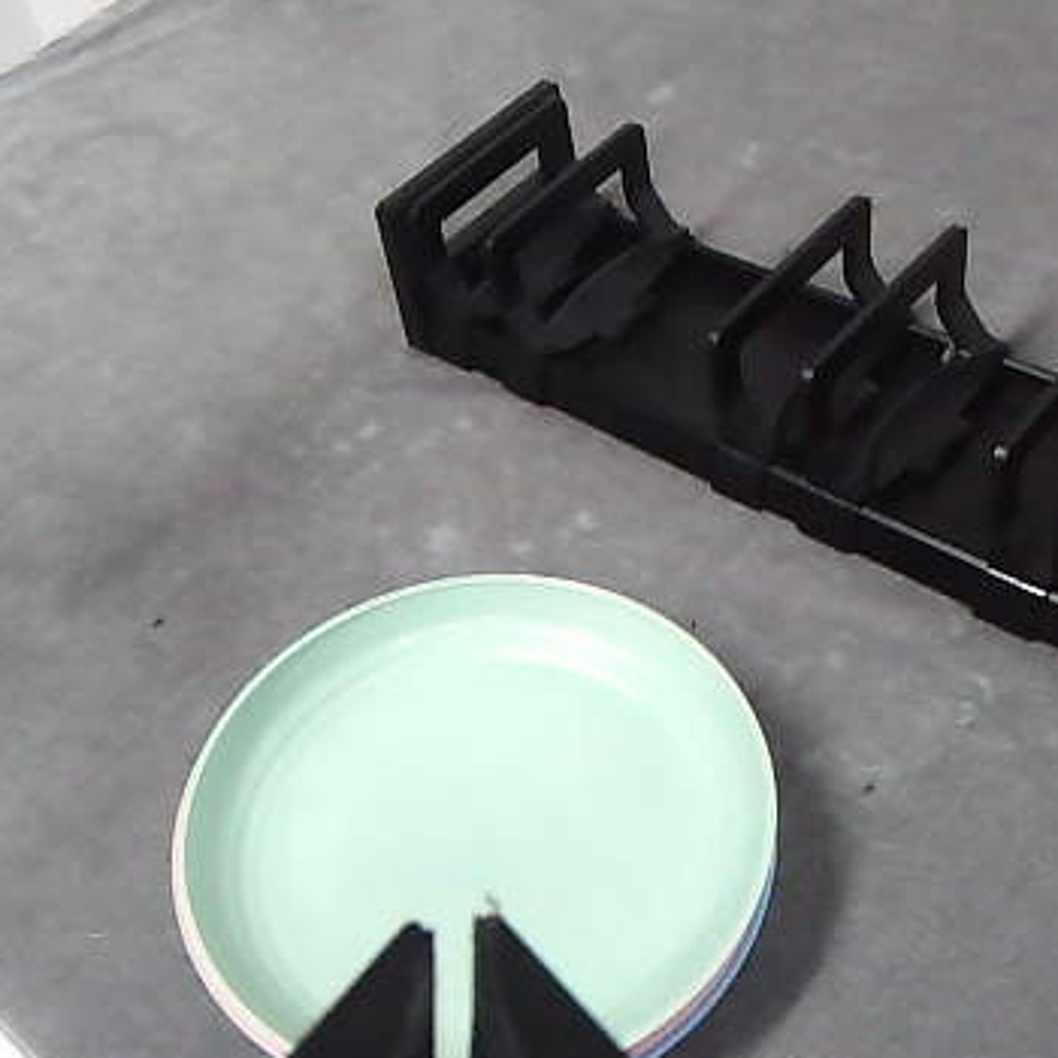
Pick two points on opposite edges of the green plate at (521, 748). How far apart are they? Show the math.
Real span ≈ 20.1 cm
Edges: (183, 924), (766, 754)
Apparent span = √((766 − 183)² + (924 − 754)²) = 607 px
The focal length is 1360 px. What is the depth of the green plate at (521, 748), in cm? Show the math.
Distance = focal length × real span / apparent span = 1360 × 20.1 / 607 = 45.0 cm
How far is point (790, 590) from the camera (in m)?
0.535
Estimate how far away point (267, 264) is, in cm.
73.9
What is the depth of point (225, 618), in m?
0.583
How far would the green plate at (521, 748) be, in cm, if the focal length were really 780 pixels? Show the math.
Distance = focal length × real span / apparent span = 780 × 20.1 / 607 = 25.8 cm
